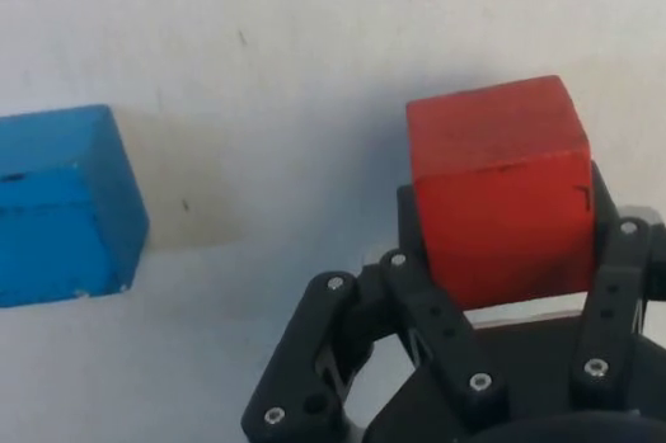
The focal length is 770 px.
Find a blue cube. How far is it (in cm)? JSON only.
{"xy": [57, 207], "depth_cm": 24.3}
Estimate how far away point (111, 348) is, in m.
0.34
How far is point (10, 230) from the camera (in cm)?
24.7
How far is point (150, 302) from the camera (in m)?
0.33
